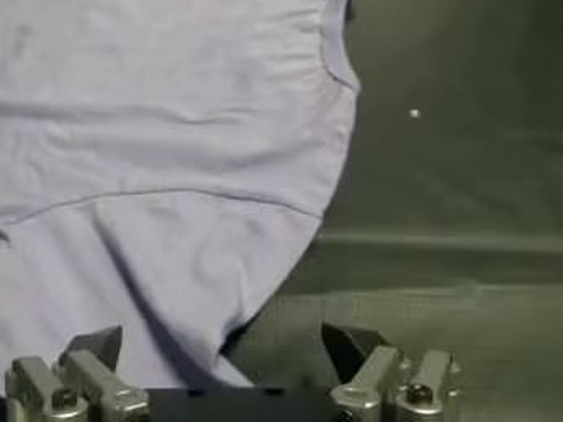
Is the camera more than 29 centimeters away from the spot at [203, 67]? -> Yes
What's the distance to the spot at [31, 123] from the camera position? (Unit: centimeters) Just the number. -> 34.2
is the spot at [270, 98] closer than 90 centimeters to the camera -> Yes
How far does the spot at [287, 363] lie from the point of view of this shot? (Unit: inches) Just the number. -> 9.9
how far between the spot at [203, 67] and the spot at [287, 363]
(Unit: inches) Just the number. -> 8.8
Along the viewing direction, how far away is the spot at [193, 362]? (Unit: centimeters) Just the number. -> 24.7
